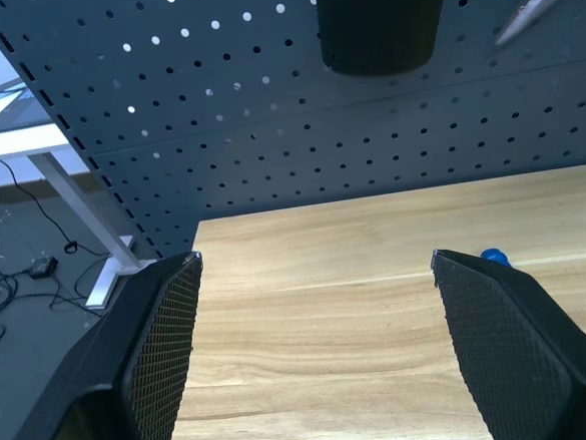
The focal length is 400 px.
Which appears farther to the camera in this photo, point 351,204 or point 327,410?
point 351,204

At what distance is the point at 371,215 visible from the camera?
378mm

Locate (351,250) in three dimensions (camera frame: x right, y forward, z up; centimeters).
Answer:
(5.2, 35.7, -2.7)

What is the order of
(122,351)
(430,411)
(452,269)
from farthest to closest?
1. (430,411)
2. (452,269)
3. (122,351)

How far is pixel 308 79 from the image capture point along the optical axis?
0.315 metres

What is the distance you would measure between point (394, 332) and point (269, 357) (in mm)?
96

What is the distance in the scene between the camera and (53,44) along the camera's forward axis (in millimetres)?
308

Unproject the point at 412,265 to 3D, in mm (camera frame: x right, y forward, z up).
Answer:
(99, 330, -38)

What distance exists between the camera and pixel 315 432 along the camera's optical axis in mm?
256

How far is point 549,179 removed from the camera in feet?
1.156

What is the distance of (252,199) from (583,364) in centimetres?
37.0

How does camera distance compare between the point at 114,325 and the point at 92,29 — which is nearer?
the point at 114,325

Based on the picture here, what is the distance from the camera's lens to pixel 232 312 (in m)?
0.341

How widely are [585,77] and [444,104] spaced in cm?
10.1

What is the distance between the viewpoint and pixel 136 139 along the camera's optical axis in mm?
369

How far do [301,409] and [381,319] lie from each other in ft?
0.292

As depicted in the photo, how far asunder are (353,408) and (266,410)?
0.198 ft

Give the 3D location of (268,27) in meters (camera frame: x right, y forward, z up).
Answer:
(-0.017, 0.286, 0.139)

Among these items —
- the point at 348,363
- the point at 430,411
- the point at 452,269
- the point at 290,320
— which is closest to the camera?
the point at 452,269

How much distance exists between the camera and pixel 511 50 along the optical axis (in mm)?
289

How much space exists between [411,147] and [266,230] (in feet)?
0.517

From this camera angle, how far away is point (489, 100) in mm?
320
